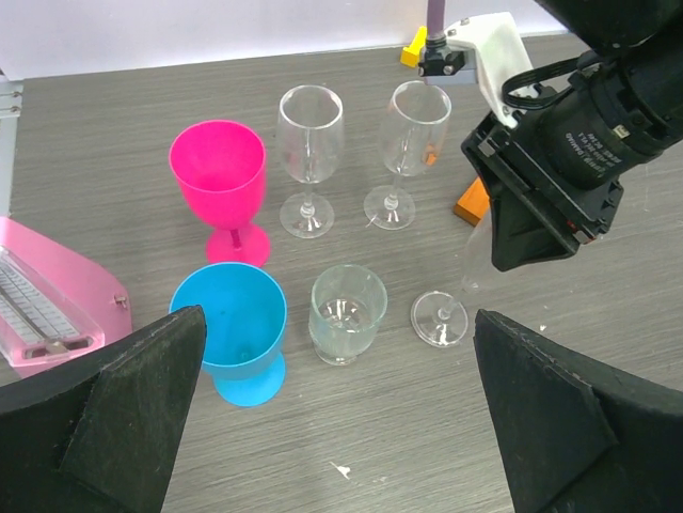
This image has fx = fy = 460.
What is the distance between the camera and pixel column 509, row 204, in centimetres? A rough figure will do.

Roughly 30 centimetres.

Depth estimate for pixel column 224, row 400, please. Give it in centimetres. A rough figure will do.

It's 47 centimetres away.

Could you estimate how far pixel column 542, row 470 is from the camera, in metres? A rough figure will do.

Depth: 0.10 metres.

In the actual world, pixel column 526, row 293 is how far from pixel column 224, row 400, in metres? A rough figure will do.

0.37 metres or so.

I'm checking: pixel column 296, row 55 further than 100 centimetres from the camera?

no

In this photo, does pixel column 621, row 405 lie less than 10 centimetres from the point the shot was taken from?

yes

